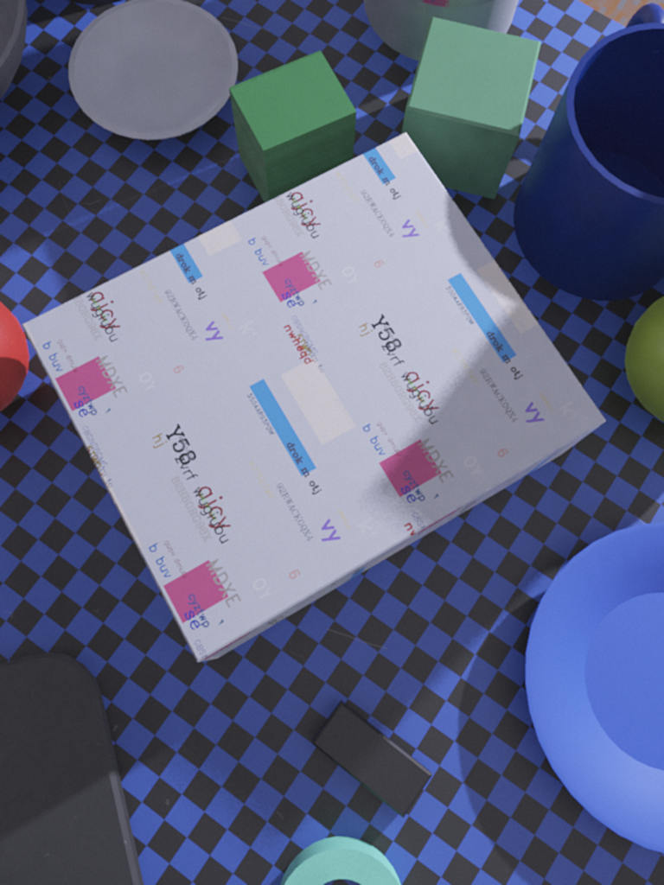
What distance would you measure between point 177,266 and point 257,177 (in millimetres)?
95

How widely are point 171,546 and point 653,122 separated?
0.317 metres

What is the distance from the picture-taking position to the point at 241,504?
304mm

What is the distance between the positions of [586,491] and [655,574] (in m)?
0.049

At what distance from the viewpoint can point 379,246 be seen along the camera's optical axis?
33.3 cm

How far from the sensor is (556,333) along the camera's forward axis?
0.392 meters

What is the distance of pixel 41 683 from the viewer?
0.334m

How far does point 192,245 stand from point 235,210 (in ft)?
0.275

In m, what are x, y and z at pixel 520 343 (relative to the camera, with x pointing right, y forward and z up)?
(0.081, 0.323, 0.042)

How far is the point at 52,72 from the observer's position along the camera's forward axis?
0.425 m

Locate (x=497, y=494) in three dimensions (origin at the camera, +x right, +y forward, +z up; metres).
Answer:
(0.081, 0.370, -0.026)

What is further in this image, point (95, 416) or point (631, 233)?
point (631, 233)

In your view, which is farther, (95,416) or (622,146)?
(622,146)

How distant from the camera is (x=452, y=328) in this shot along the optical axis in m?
0.324

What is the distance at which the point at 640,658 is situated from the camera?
348mm

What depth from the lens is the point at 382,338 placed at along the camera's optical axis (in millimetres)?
323

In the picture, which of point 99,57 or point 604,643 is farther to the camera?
point 99,57
